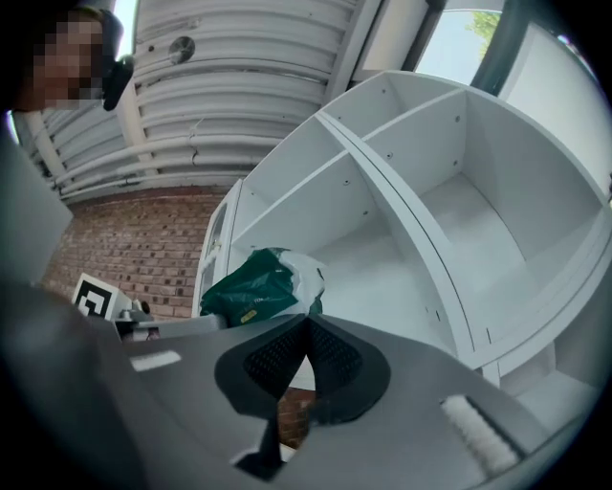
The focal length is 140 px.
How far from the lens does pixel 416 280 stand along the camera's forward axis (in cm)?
28.3

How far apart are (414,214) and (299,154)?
1.600 ft

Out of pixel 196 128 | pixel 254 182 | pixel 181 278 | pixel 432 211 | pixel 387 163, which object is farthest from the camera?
pixel 196 128

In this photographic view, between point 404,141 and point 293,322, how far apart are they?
323mm

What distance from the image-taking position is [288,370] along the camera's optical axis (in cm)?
8.1

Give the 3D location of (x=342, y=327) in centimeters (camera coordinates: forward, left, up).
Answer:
(7.9, -2.1, -5.2)

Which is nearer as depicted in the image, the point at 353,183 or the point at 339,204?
the point at 353,183

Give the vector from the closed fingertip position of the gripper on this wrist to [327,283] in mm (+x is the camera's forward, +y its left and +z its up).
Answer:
(317, -66, -71)

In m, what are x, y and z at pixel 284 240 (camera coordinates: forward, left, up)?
(0.416, 0.068, 0.005)

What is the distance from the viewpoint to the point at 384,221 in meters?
0.36

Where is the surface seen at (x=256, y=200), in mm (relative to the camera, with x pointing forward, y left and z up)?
(584, 218, 179)

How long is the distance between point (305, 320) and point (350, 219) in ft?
1.07

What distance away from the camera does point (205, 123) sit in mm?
927

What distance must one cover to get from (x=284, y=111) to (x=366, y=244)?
1.38 meters

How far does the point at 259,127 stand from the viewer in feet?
3.60

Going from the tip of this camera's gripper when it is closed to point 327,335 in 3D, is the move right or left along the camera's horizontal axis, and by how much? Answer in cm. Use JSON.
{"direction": "right", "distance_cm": 1.9}

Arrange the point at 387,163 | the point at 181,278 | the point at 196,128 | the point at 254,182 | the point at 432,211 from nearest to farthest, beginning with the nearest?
1. the point at 387,163
2. the point at 432,211
3. the point at 254,182
4. the point at 181,278
5. the point at 196,128

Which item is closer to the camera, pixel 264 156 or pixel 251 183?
pixel 251 183

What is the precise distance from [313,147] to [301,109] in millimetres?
1013

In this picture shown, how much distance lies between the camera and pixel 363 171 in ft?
0.67

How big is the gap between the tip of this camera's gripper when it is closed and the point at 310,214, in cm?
26.4

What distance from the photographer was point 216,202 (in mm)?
1043

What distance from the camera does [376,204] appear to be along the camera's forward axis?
13.26 inches

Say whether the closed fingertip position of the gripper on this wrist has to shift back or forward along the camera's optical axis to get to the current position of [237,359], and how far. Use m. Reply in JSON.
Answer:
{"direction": "back", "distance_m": 0.059}

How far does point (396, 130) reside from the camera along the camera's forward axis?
7.33 inches

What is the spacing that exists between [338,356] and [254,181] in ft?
2.06

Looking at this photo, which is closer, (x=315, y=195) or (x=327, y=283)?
(x=315, y=195)
